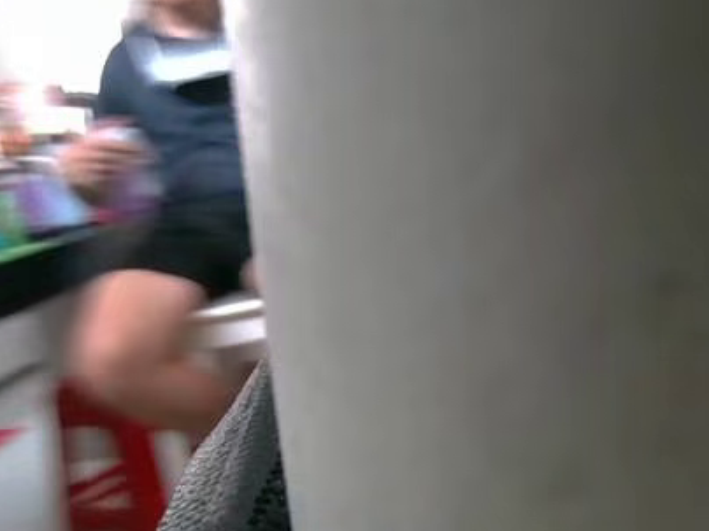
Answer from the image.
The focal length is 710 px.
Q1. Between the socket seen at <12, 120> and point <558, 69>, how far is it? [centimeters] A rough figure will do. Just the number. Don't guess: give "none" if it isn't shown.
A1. none

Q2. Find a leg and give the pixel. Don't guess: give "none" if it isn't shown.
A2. <611, 235>

